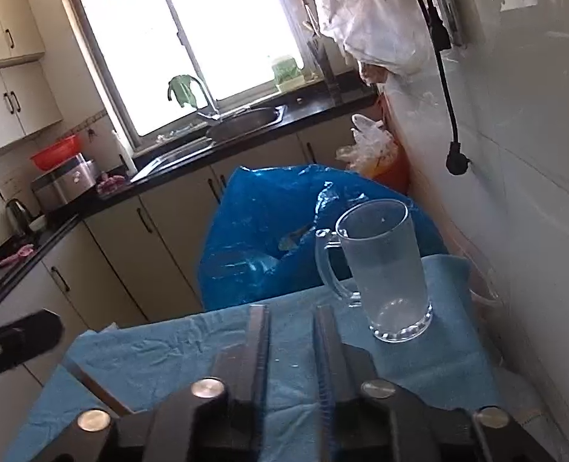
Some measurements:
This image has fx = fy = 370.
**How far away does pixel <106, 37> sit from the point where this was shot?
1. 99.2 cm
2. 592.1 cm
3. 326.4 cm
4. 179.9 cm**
4

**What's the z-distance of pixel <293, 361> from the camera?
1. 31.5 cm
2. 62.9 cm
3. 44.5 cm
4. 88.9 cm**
3

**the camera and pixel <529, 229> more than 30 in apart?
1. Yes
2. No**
2

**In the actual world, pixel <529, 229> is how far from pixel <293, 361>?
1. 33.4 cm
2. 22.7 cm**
1

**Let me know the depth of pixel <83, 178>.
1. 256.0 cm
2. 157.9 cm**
2

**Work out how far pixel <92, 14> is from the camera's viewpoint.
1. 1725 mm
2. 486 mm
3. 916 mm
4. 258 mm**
1

